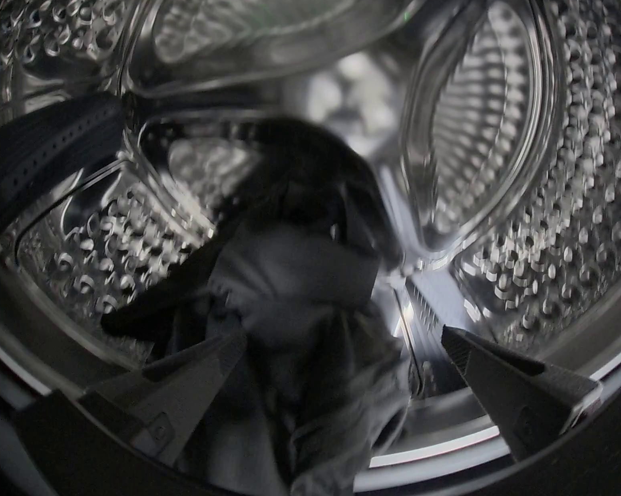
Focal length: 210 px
Q1. Which object, the point at (508, 216) or the point at (480, 237), has more distance to the camera?
[a] the point at (508, 216)
[b] the point at (480, 237)
A1. b

Q2. Order the point at (312, 69) and the point at (176, 251) by distance to the camera: which is closest?
[a] the point at (176, 251)
[b] the point at (312, 69)
A2. b

Q3. Is the camera more than 0.06 metres away from the point at (377, 74)?
[a] Yes
[b] No
A3. a

Q4. What's the distance to the point at (222, 184) from the camera position?
[a] 0.231 metres
[b] 0.126 metres
A4. a

Q5. how about the point at (450, 178), is it farther than 0.1 metres from the camera
[a] No
[b] Yes
A5. b

Q6. For the log: distance between the point at (312, 69) and the point at (508, 216)?
[a] 0.285 metres
[b] 0.585 metres
A6. a

Q7. Measure the straight-line distance from the point at (222, 184) to the point at (176, 251).
[a] 0.056 metres
[b] 0.158 metres
[c] 0.033 metres
[d] 0.094 metres
A7. d

